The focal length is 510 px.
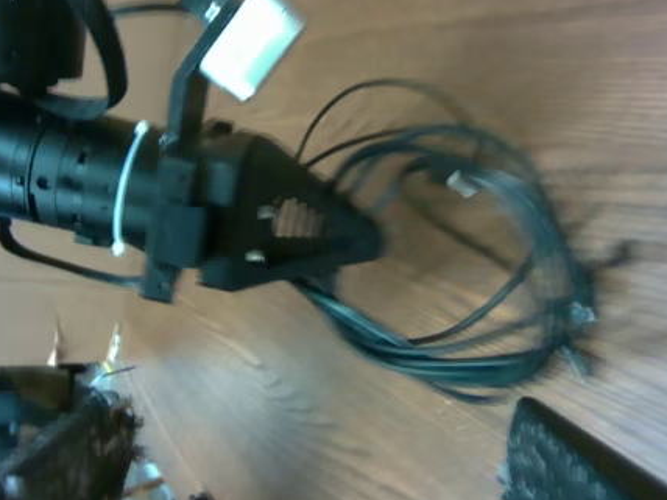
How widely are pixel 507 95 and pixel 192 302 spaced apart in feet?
1.733

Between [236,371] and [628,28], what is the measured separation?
522 mm

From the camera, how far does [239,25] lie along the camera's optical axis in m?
0.192

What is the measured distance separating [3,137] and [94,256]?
75.7 cm

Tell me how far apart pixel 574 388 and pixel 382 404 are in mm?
167

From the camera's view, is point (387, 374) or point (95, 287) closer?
point (387, 374)

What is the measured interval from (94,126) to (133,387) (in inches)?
29.98

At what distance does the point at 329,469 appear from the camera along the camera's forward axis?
1.569 feet

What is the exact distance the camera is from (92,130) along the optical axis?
0.700 ft

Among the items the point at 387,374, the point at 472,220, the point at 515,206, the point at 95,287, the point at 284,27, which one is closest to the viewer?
the point at 284,27

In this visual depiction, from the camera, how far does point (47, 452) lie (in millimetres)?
69

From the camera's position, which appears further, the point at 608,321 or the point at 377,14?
the point at 377,14

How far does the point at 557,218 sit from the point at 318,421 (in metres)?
0.296

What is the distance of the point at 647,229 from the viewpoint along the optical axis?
0.295 meters

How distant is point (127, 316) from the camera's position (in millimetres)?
941

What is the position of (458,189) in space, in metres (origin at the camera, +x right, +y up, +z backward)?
(0.097, 0.047, -0.391)

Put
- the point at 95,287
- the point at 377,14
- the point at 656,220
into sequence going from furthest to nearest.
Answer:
the point at 95,287
the point at 377,14
the point at 656,220

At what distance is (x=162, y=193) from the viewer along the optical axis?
192 millimetres

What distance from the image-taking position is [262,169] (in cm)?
21.4

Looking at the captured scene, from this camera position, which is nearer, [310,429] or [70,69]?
[70,69]

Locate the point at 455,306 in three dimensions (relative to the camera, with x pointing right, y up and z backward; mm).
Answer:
(94, -43, -391)

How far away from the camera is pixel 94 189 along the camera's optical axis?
210 mm

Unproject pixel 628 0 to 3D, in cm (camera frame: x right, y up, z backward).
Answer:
(18.6, 15.7, -31.4)
